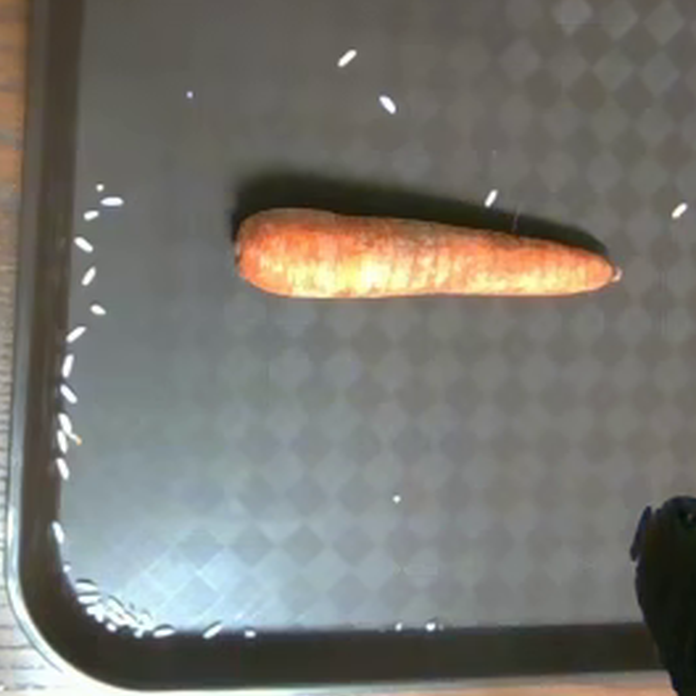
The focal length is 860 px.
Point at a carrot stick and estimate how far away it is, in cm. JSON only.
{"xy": [315, 254], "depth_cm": 26.2}
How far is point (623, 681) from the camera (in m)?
0.31
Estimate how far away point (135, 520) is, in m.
0.28
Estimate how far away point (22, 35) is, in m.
0.26
